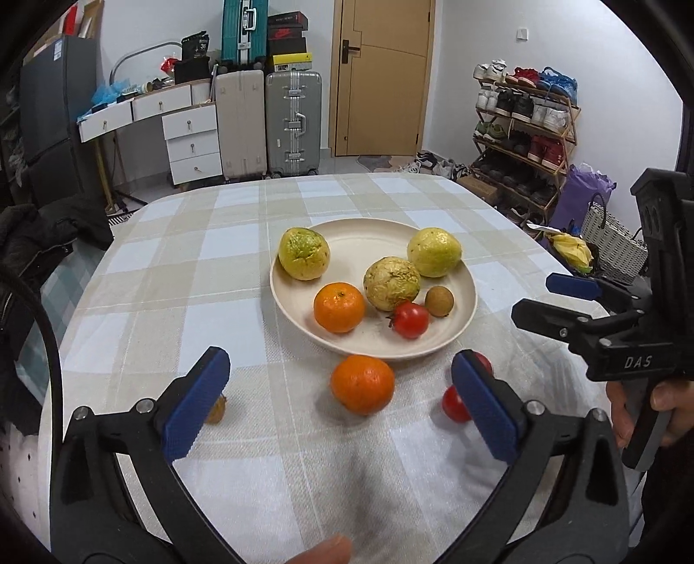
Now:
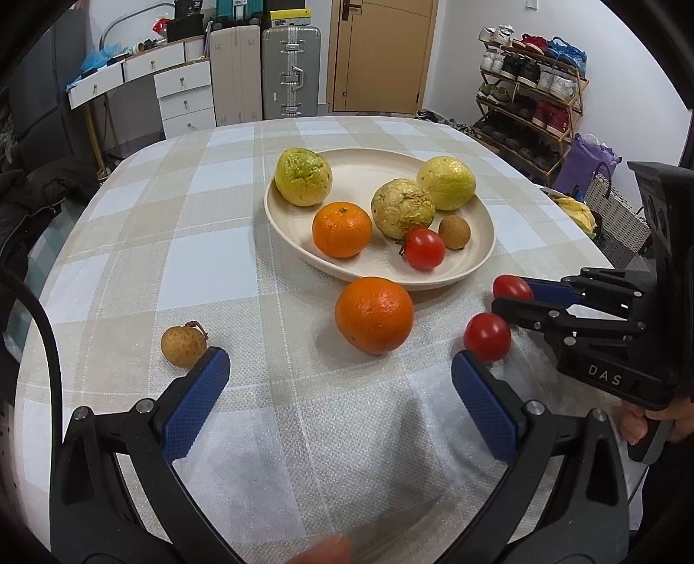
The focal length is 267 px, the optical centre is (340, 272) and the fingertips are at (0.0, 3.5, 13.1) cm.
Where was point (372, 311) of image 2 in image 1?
[359, 384]
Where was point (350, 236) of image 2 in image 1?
[346, 316]
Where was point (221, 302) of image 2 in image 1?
[235, 369]
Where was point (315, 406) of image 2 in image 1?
[314, 455]
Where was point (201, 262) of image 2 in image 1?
[215, 330]
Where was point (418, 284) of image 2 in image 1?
[401, 357]
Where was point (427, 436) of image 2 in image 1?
[407, 479]
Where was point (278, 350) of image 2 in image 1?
[284, 410]
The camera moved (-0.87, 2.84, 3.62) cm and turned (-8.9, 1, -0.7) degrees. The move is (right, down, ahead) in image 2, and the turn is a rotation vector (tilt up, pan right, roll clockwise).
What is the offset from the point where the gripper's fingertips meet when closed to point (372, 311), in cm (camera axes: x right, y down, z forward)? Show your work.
In image 1: (359, 384)
Lens distortion: too large to triangulate
Depth ≈ 14.5 cm
Right of the camera = (x − centre x) × depth / focal length = (372 − 340) × 14.5 / 267 = 1.7 cm
Down from the camera = (y − centre y) × depth / focal length = (311 − 272) × 14.5 / 267 = 2.1 cm
Offset = (right, down, depth) − fingertips = (1.7, 2.1, 14.5) − (0.0, 3.5, 13.1) = (1.7, -1.4, 1.4) cm
Between the fingers? no
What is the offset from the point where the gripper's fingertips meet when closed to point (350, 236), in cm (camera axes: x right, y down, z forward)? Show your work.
In image 1: (346, 316)
Lens distortion: small
With the camera's turn undone = (346, 316) rotated by (8.9, -1, 0.7) degrees = (341, 274)
Parallax in y = 274 − 236 = 38 px
Pixels from centre = 274 − 272 = 2 px
Depth = (focal length × move down − pixels from centre × move ahead) / parallax = (267 × 2.84 − 2 × 3.62) / 38 = (758.28 − 7.24) / 38 = 751.04 / 38 = 19.8 cm
Right of the camera = (x − centre x) × depth / focal length = (350 − 340) × 19.8 / 267 = 0.7 cm
Down from the camera = (y − centre y) × depth / focal length = (236 − 272) × 19.8 / 267 = -2.7 cm
Offset = (right, down, depth) − fingertips = (0.7, -2.7, 19.8) − (0.0, 3.5, 13.1) = (0.7, -6.2, 6.7) cm
Between the fingers? no
